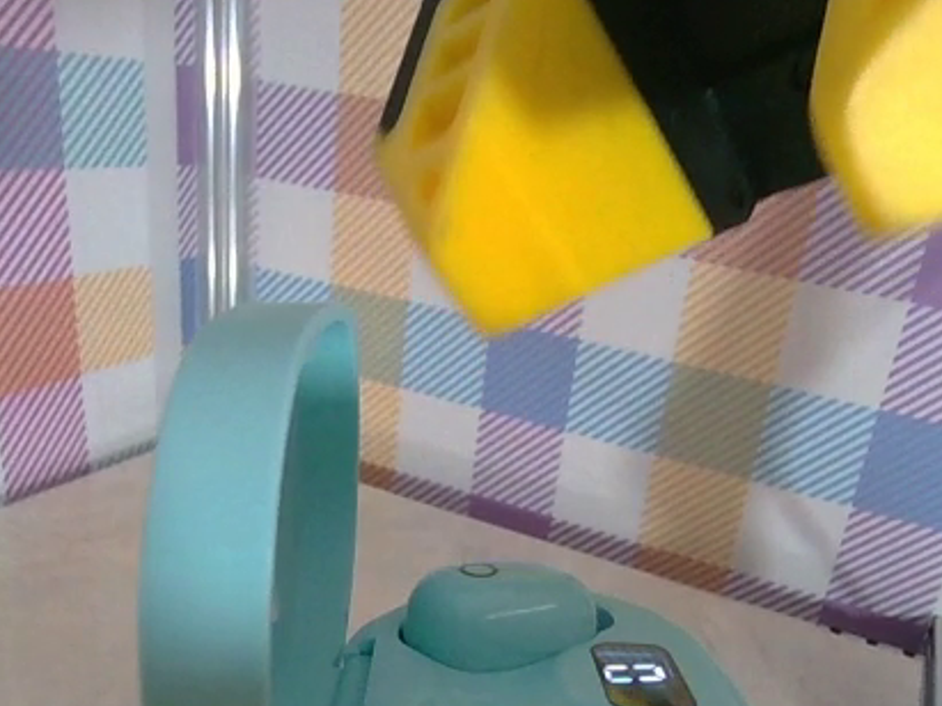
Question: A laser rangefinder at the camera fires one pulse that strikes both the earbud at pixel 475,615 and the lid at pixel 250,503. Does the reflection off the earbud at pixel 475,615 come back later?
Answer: Yes.

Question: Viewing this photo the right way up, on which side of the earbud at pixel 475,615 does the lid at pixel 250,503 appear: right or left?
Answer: Left.

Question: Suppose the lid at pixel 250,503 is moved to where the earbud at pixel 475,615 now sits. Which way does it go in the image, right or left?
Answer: Right.

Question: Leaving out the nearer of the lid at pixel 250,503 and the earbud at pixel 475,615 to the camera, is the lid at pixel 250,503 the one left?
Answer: No.

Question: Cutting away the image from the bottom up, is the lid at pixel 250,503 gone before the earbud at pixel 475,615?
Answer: No.

